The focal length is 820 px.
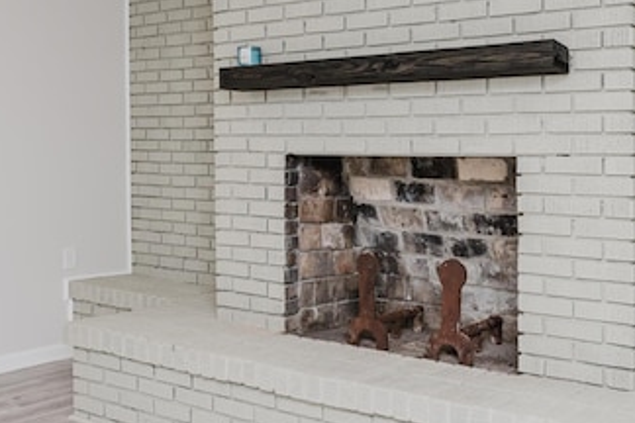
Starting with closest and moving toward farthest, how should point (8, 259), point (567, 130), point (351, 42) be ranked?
point (567, 130), point (351, 42), point (8, 259)

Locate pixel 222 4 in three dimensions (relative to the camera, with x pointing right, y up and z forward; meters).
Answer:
(-0.45, 1.00, 4.00)

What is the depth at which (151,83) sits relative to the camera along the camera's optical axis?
5.42 meters

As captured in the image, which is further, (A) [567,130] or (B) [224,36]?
(B) [224,36]

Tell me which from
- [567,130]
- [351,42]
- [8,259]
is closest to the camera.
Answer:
[567,130]

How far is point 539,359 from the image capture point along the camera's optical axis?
119 inches

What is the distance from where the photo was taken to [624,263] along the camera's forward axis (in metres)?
2.78

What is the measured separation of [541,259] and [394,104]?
2.94ft

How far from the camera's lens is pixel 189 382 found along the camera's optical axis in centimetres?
364

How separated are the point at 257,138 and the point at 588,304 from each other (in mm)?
1752

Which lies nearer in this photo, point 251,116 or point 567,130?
point 567,130

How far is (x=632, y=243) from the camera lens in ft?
9.07

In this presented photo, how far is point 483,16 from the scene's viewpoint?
3.08 metres

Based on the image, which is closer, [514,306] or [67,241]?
[514,306]

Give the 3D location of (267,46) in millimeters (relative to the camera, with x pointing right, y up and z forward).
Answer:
(-225, 765, 3806)

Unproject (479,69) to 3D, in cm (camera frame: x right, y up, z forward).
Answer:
(59, 52, 291)

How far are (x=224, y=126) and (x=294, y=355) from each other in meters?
1.22

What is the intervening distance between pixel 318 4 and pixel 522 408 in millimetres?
1942

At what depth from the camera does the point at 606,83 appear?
2780 millimetres

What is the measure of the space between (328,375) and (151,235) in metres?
2.62

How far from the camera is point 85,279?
533 cm

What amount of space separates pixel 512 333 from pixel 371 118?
46.8 inches

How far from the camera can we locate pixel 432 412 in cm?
281
